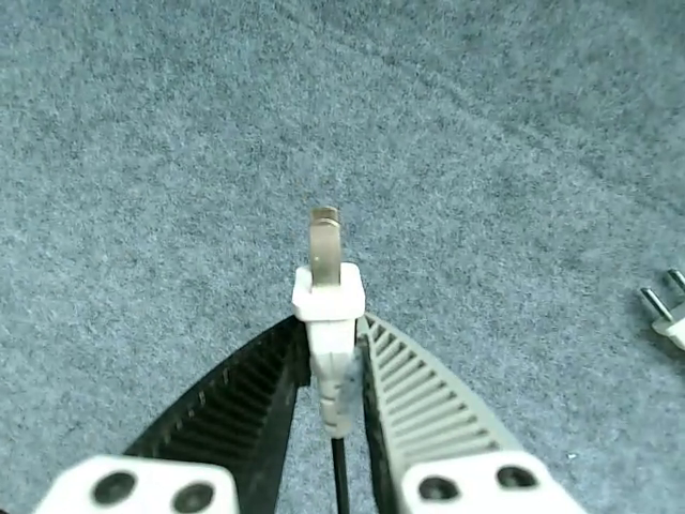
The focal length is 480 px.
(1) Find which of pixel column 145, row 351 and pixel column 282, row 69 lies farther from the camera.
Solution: Pixel column 145, row 351
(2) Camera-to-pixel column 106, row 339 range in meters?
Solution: About 0.233 meters
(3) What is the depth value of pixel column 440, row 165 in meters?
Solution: About 0.198 meters
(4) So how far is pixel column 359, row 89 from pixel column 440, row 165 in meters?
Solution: About 0.045 meters
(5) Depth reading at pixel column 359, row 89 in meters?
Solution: About 0.197 meters
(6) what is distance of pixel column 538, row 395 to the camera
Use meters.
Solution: About 0.209 meters
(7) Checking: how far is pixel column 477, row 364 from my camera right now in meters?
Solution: About 0.210 meters
